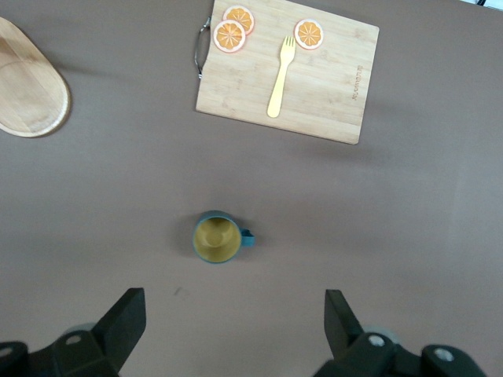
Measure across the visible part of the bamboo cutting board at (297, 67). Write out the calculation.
Physical size ≈ 34.8 cm
Endpoints: (195, 46), (368, 83)
Apparent size = √((368 - 195)² + (83 - 46)²) = 177 px
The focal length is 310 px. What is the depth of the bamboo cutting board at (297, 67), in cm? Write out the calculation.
Distance from the camera = focal length · physical size / apparent size = 310 · 34.8 / 177 = 60.9 cm
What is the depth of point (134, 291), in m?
0.15
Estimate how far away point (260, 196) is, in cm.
61.1
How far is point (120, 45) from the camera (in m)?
0.55
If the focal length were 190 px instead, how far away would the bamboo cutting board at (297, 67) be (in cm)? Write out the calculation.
Distance from the camera = focal length · physical size / apparent size = 190 · 34.8 / 177 = 37.4 cm
